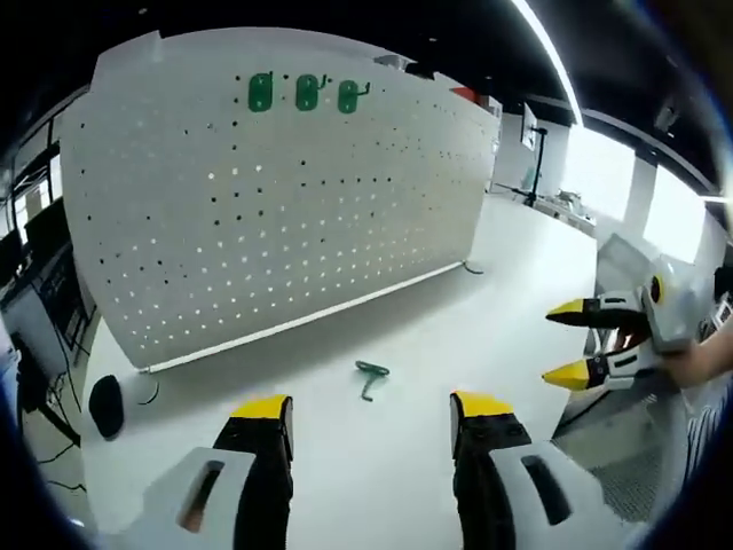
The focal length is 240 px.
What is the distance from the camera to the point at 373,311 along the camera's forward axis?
0.395 m

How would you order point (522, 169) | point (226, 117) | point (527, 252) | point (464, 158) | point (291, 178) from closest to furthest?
point (226, 117) → point (291, 178) → point (464, 158) → point (527, 252) → point (522, 169)

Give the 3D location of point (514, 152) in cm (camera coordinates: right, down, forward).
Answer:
(290.2, -258.6, 366.8)

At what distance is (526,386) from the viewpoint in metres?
0.268

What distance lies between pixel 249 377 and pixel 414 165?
376 millimetres

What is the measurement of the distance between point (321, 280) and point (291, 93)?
24.9 cm

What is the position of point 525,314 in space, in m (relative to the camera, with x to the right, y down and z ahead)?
(0.313, 0.063, 0.411)

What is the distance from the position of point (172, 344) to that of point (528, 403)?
18.96 inches

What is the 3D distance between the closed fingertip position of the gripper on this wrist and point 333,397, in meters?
0.160

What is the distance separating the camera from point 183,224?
0.631 ft

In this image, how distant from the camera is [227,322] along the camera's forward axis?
0.914 ft

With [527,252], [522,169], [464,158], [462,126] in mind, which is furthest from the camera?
[522,169]

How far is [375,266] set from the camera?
393 millimetres

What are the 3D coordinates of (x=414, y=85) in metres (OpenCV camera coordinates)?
(0.064, -0.280, 0.254)

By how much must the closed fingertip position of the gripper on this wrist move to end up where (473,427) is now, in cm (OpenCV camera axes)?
(3.8, -0.2, -5.9)

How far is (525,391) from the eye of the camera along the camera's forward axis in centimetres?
26.1

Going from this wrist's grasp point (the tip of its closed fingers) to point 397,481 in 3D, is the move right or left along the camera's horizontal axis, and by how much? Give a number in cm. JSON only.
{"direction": "right", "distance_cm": 3.1}

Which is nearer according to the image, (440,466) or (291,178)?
(440,466)

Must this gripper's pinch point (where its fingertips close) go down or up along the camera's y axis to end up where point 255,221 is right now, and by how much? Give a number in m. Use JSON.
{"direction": "up", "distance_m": 0.119}

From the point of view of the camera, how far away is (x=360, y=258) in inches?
14.37

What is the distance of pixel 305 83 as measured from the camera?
0.187 meters

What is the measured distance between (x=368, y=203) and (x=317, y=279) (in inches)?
4.98

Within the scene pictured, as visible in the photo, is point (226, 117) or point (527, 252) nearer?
point (226, 117)

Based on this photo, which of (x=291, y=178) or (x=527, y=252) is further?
(x=527, y=252)

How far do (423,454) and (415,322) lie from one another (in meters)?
0.213

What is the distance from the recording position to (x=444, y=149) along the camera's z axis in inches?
13.84

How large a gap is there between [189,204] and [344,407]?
0.901 feet
